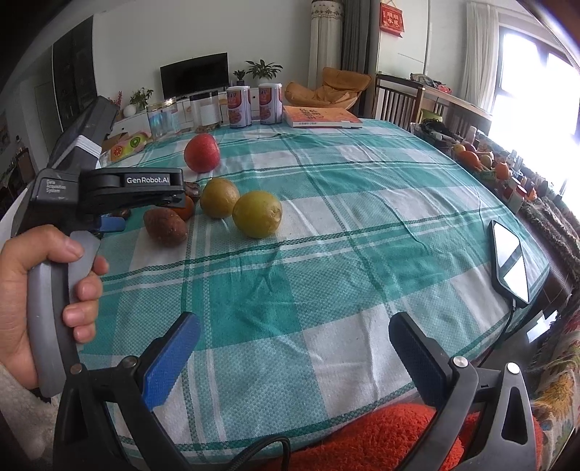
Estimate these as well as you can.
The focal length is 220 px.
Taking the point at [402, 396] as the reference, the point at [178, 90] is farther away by 1856 millimeters.
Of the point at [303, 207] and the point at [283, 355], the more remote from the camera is the point at [303, 207].
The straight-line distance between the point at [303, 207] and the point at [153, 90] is 3103 millimeters.
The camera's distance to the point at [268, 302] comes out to 186 millimeters.
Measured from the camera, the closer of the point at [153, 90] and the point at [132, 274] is the point at [132, 274].
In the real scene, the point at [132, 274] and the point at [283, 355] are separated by 184 millimeters, point to point.
